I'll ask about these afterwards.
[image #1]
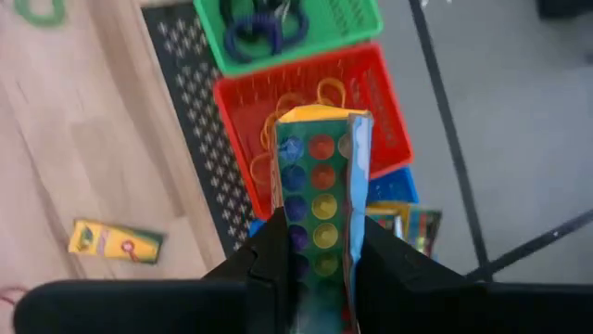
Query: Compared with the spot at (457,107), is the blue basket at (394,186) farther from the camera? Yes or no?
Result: No
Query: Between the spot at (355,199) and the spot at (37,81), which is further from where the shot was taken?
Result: The spot at (37,81)
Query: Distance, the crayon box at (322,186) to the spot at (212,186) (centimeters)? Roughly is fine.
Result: 21 cm
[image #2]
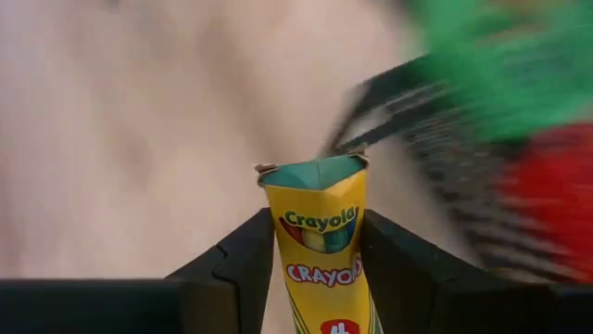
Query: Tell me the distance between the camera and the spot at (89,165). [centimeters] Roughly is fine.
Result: 29 cm
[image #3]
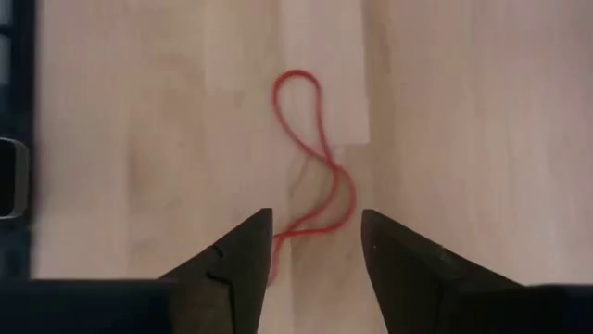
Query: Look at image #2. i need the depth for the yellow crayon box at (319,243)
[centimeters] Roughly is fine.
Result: 9 cm
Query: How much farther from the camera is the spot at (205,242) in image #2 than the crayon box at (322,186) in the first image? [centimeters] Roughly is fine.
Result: 20 cm
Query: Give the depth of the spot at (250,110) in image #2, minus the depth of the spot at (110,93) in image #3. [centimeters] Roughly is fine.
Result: 15 cm
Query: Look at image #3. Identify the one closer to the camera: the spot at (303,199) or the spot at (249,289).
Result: The spot at (249,289)
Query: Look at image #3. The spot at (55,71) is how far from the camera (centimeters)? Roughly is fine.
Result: 18 cm
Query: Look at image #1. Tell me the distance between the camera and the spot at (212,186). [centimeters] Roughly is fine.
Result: 27 cm
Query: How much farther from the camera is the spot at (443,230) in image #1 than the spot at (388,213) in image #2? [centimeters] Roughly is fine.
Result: 119 cm
